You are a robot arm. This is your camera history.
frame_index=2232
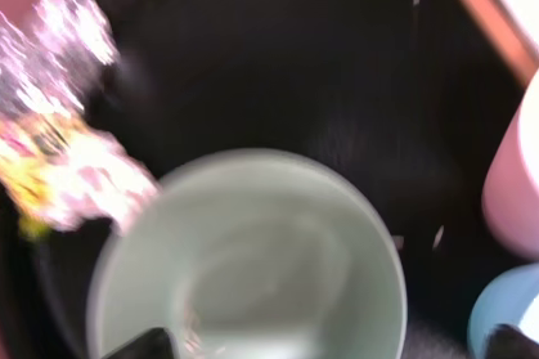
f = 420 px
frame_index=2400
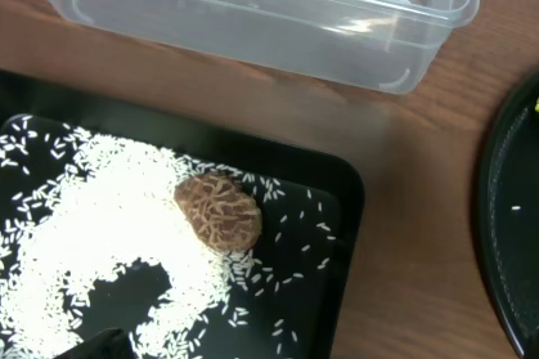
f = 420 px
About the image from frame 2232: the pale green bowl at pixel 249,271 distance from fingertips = 11cm
